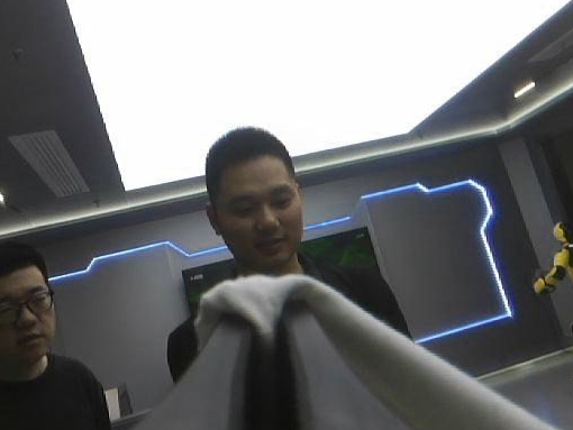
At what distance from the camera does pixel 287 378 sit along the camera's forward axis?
9.4 cm

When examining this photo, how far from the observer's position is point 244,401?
85 millimetres

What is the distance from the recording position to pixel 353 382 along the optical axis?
0.084 meters

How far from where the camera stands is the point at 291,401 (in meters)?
0.088

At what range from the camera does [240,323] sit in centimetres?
10.4

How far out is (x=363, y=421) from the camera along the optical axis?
7.5cm

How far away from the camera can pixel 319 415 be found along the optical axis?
76 mm
